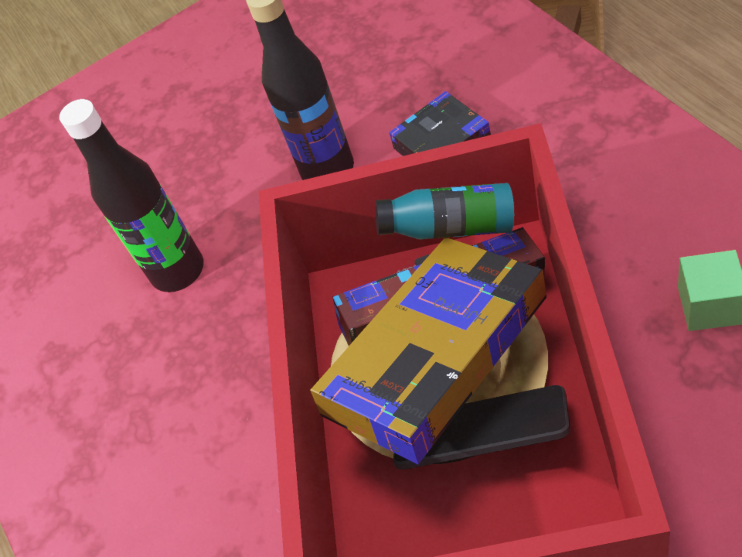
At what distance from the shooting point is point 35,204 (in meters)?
1.13

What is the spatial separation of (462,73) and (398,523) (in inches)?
20.59

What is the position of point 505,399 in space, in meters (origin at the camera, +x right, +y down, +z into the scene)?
(0.113, 0.101, 0.825)

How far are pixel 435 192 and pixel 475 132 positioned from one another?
20.1cm

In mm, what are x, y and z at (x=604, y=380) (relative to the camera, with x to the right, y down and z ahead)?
(169, 74, 717)

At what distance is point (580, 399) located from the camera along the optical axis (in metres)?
0.84

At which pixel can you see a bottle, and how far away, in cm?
(447, 212), 82.4 cm

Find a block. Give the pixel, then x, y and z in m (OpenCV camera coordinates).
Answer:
[711, 290], at (0.284, 0.010, 0.824)

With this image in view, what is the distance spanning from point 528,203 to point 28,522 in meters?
0.54

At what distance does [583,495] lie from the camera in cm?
79.2

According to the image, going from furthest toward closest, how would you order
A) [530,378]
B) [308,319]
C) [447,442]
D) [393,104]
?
[393,104] > [308,319] > [530,378] > [447,442]

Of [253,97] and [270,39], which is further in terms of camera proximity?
[253,97]

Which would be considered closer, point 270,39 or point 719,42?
point 270,39

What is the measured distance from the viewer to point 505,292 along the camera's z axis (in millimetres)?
788

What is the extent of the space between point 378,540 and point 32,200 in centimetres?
59.3

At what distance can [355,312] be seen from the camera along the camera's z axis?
0.85 metres

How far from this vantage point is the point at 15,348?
1011mm

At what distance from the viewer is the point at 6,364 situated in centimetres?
100.1

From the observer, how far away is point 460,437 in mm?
796
